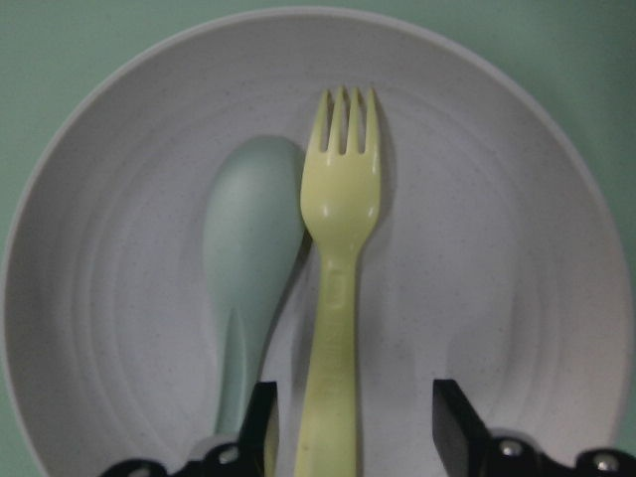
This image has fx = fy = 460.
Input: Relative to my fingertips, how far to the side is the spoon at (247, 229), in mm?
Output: 36mm left
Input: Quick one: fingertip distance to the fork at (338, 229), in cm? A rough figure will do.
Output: 6cm
